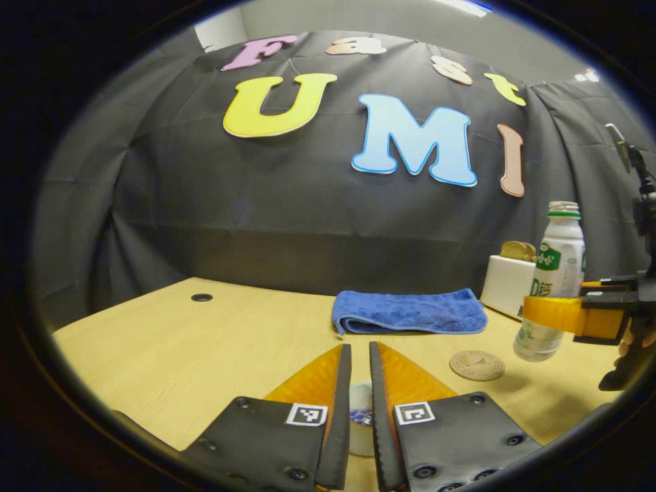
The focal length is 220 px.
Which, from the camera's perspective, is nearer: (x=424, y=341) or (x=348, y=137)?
(x=424, y=341)

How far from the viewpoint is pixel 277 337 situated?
0.37 meters

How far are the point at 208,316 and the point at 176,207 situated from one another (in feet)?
1.44

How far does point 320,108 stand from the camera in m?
0.57

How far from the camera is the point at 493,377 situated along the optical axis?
0.20 meters

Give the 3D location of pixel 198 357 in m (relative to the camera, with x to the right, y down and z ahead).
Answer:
(-0.207, 0.187, 0.253)

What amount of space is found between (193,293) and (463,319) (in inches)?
27.50

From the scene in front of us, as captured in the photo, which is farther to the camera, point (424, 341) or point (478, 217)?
point (478, 217)

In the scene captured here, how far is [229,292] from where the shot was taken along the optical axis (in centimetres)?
59.9

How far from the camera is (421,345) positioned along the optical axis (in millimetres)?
343

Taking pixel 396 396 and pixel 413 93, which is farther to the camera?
pixel 413 93

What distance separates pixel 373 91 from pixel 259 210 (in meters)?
0.58

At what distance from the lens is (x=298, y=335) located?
1.277 feet

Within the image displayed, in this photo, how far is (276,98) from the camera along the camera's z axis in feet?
1.89

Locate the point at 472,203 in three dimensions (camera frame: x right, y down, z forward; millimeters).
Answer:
(447, -156, 577)

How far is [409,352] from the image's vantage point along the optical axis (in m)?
0.32

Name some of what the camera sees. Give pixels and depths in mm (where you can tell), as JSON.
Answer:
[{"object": "coaster", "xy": [476, 365], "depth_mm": 241}, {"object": "table", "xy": [190, 342], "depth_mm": 291}, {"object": "lid knob", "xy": [359, 396]}]

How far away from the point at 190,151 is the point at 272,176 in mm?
337
